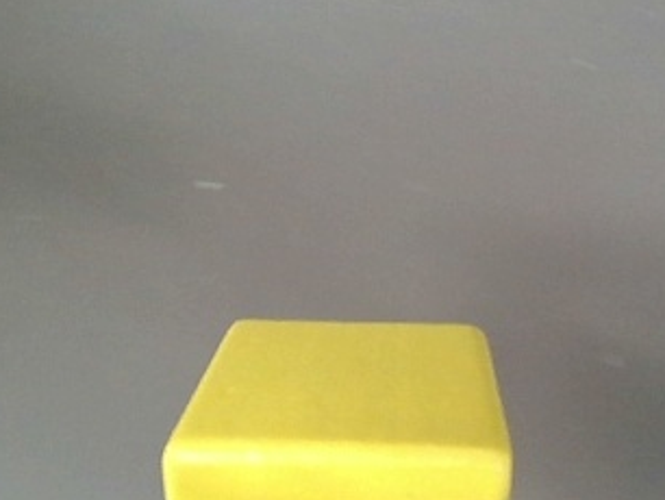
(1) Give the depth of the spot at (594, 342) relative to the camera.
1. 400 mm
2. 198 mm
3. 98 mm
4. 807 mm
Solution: 1.
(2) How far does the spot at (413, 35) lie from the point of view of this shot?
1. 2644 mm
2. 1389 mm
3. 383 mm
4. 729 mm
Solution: 3.
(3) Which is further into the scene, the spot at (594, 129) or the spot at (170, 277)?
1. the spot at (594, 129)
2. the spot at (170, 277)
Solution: 2.
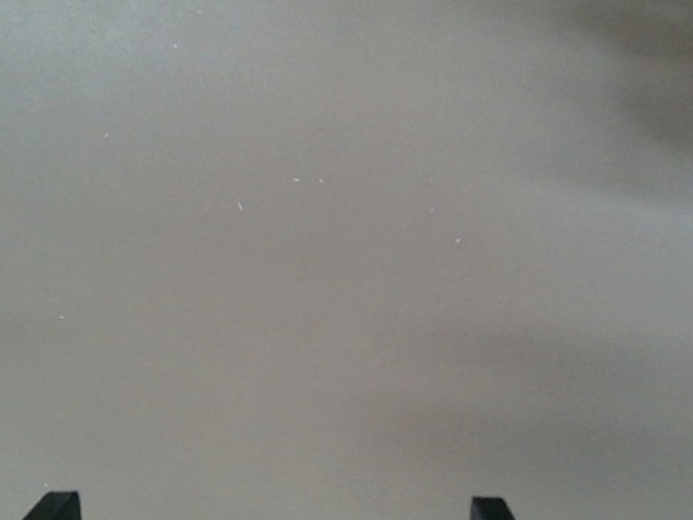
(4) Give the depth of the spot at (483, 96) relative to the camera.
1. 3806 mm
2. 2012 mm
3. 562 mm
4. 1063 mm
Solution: 3.
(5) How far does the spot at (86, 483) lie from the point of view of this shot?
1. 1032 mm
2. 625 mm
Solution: 2.
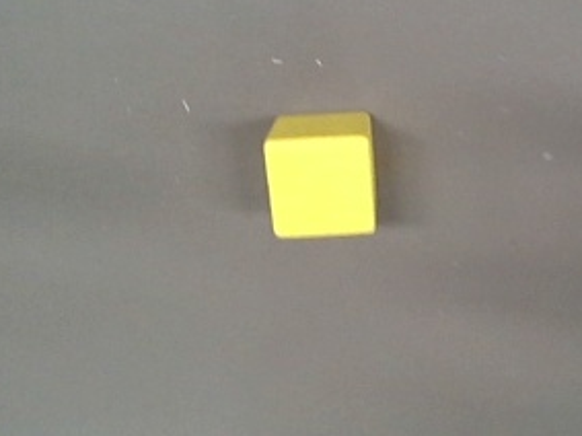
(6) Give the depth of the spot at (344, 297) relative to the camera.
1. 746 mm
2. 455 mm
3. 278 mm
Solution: 2.
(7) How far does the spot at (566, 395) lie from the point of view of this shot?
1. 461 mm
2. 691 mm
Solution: 1.
